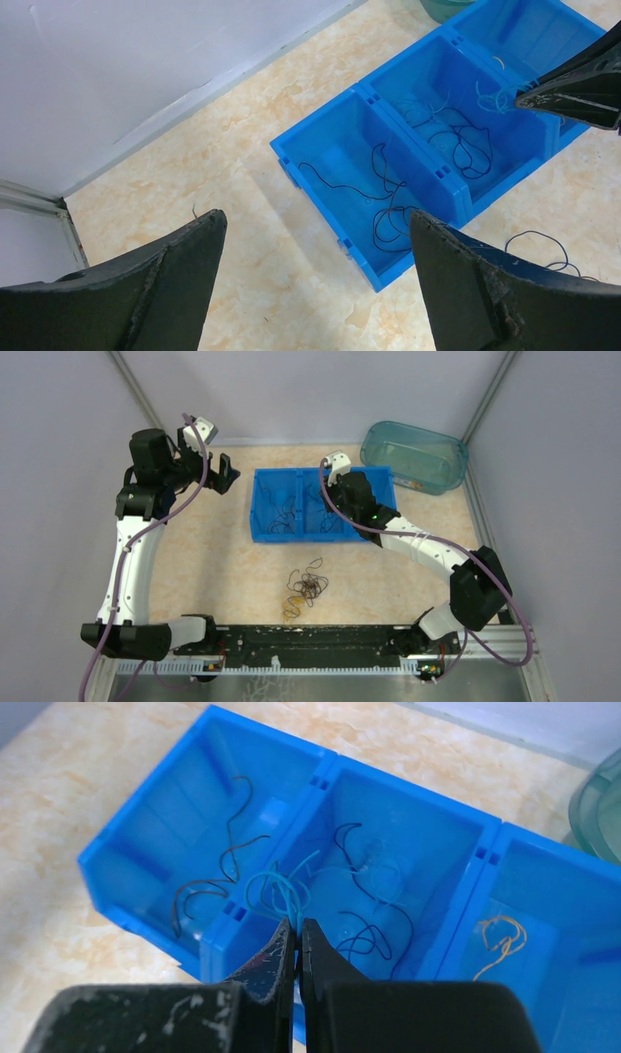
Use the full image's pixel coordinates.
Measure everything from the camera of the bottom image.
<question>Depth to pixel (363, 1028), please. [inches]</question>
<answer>1.2 in.</answer>
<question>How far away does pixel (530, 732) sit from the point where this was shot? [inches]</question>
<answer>16.5 in.</answer>
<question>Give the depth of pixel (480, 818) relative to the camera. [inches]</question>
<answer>10.1 in.</answer>
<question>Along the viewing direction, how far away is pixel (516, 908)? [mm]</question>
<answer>332 mm.</answer>
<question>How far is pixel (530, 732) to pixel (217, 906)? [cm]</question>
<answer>46.5 cm.</answer>
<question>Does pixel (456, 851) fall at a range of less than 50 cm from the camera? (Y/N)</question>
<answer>Y.</answer>
